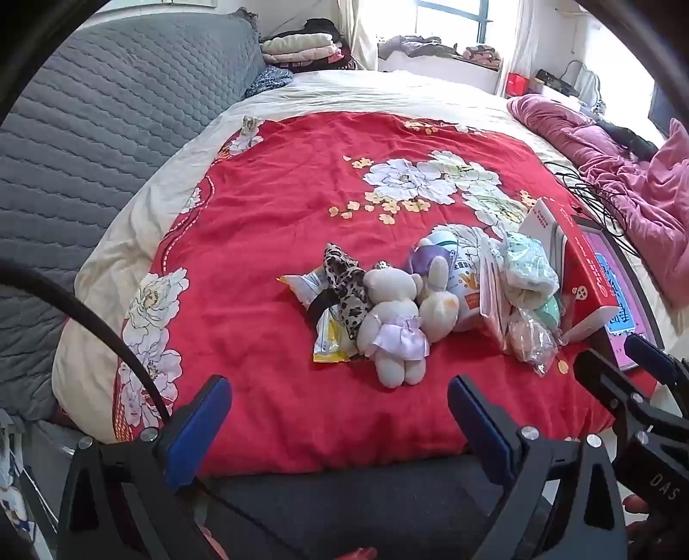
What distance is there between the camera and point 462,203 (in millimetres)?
373

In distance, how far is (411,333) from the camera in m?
0.209

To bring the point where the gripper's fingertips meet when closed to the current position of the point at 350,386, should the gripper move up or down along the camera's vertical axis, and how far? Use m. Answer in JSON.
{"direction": "down", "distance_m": 0.038}

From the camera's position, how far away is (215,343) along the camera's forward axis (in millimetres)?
250

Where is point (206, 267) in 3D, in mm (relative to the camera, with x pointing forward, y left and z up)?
(304, 173, 43)

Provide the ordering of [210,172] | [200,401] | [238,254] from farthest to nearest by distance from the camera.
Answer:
[210,172], [238,254], [200,401]

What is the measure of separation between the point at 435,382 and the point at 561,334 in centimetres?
17.6

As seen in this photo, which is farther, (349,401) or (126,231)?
(126,231)

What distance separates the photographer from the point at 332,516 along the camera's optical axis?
0.161m

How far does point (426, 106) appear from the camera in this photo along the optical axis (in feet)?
2.434

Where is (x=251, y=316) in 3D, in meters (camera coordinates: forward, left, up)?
(0.266, 0.095, -0.016)

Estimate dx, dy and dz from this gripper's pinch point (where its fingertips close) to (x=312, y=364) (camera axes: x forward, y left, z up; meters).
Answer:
(0.102, 0.026, -0.022)

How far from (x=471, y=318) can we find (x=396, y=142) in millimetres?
454

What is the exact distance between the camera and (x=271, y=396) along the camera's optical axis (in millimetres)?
214

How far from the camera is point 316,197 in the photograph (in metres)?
0.384

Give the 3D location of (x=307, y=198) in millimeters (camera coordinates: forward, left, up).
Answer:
(383, 53, 158)

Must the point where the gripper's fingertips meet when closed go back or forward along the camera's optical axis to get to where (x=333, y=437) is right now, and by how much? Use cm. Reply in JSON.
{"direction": "forward", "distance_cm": 6.4}

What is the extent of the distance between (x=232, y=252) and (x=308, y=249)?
0.331 ft

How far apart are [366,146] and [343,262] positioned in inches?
15.23

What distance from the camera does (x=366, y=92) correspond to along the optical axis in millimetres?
830

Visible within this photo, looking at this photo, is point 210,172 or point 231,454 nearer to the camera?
point 231,454

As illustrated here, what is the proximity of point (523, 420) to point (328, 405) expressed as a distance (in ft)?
0.626

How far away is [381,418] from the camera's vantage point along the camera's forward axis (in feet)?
0.640

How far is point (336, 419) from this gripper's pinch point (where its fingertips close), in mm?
94

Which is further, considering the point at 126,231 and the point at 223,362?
the point at 126,231

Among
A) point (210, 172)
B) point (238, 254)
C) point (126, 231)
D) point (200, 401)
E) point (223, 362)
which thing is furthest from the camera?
point (210, 172)

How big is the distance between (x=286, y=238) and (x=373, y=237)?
0.369 feet
